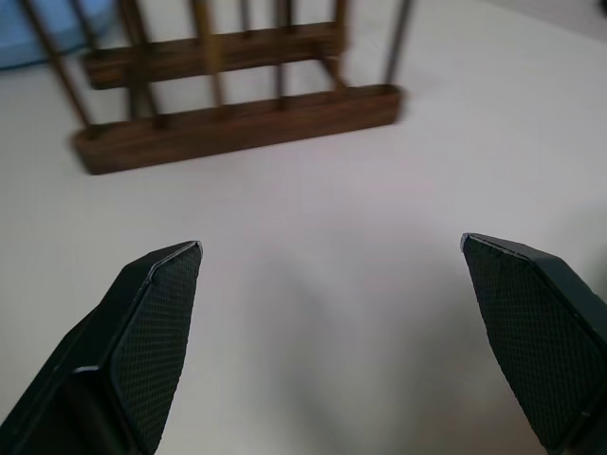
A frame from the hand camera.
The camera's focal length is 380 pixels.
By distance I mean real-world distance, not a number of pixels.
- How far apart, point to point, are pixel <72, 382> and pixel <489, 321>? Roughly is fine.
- 9 cm
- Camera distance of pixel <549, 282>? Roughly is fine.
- 7 cm
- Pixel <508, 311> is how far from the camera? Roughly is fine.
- 8 cm
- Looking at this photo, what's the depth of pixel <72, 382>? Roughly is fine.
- 5 cm
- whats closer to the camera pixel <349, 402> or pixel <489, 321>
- pixel <489, 321>
